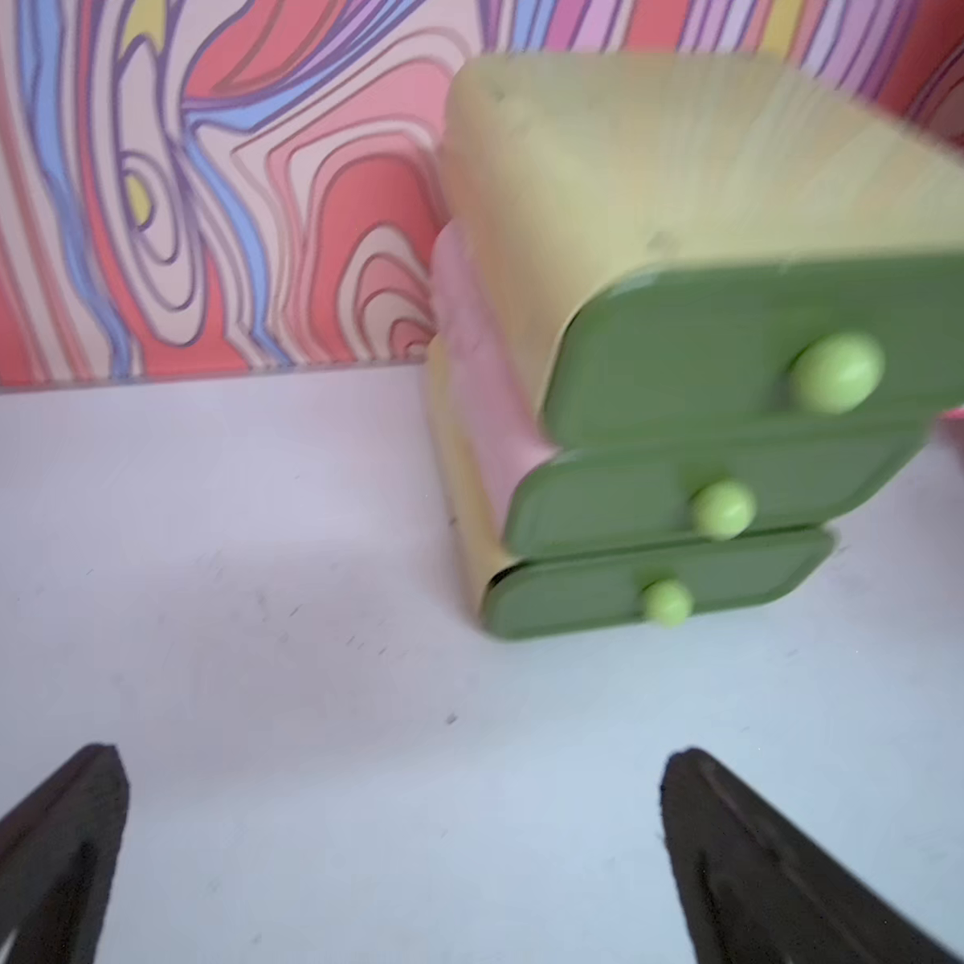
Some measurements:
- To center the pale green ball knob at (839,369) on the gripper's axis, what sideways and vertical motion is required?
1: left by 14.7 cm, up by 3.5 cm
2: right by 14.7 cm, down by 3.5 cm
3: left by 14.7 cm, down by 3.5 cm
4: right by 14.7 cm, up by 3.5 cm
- 4
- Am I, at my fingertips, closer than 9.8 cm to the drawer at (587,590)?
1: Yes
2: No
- 2
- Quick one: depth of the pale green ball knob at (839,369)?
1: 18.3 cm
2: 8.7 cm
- 1
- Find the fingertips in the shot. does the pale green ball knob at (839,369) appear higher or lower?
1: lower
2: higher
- 2
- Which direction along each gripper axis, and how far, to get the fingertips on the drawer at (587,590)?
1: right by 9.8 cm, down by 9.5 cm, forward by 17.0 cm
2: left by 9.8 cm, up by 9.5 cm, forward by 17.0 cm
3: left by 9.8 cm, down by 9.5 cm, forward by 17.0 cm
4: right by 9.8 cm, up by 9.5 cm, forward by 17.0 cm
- 1
